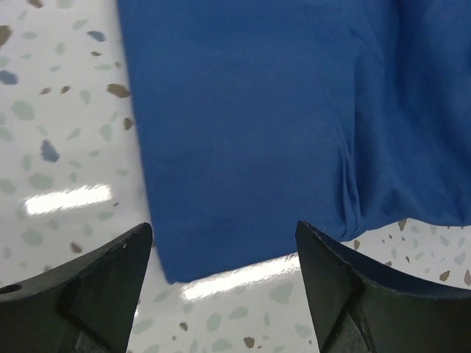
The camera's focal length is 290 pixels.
Question: What is the forward (approach-axis) distance from the jaw tips to the cloth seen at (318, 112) (centimetres)? Number only.
Answer: 14.8

Question: hmm, the cloth... left of my hand or right?
Answer: right

